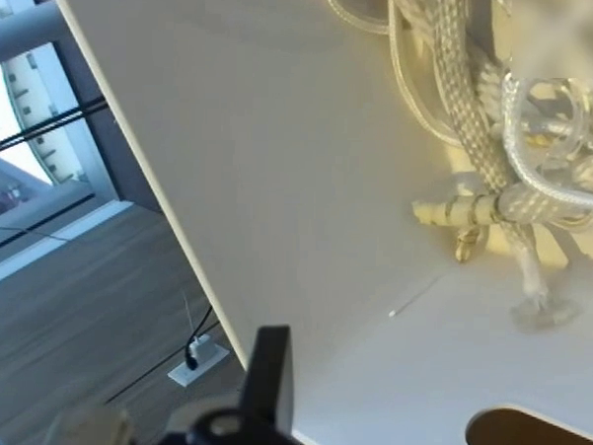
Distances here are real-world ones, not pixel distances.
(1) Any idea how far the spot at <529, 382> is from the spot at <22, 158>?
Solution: around 285 centimetres
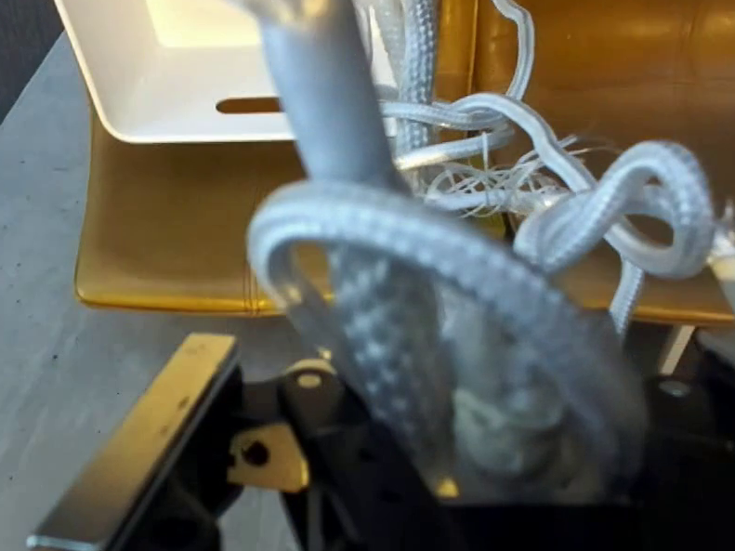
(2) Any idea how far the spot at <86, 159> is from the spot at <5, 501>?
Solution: around 53 centimetres
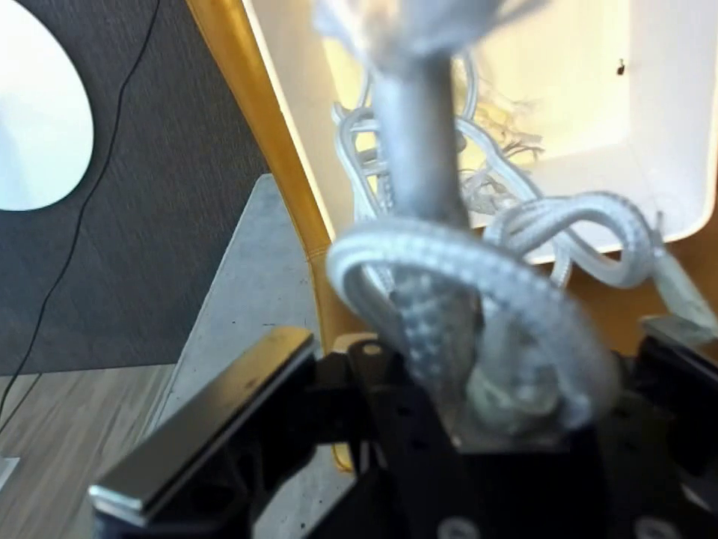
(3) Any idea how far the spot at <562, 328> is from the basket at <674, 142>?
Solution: around 42 centimetres
